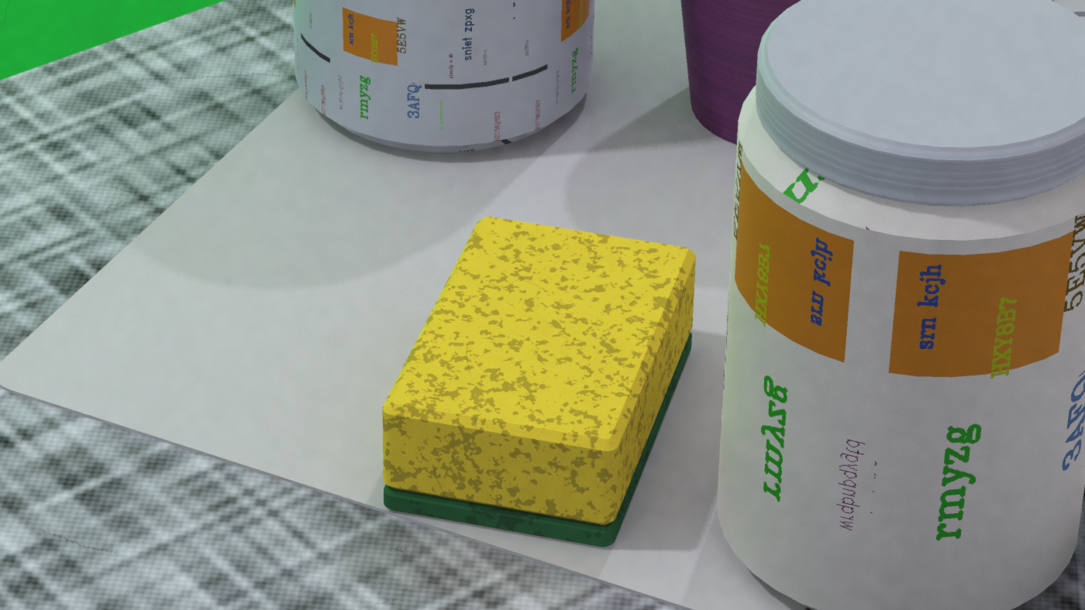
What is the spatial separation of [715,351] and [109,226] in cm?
17.3

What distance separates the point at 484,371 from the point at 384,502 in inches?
1.60

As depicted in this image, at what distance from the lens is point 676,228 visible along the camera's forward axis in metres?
0.951

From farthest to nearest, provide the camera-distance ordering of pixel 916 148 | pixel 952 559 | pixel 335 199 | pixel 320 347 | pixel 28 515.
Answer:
1. pixel 335 199
2. pixel 320 347
3. pixel 28 515
4. pixel 952 559
5. pixel 916 148

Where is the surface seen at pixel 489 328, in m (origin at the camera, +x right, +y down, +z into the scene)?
(-0.013, 0.006, 0.854)

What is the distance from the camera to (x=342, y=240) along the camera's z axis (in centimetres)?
94.3

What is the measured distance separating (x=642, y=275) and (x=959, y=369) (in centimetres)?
13.4

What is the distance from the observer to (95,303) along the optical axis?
0.917 m

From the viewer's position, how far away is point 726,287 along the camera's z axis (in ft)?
3.043

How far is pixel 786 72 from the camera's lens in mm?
759

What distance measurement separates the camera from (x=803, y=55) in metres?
0.765

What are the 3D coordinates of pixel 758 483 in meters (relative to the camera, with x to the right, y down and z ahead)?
(0.050, 0.041, 0.803)

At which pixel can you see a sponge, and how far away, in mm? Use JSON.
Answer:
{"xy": [539, 382], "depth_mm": 836}

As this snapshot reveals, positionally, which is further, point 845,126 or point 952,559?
point 952,559

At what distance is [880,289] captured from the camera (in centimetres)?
75.2

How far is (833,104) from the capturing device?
0.748m

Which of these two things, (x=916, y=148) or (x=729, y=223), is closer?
(x=916, y=148)

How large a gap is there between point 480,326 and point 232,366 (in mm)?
76
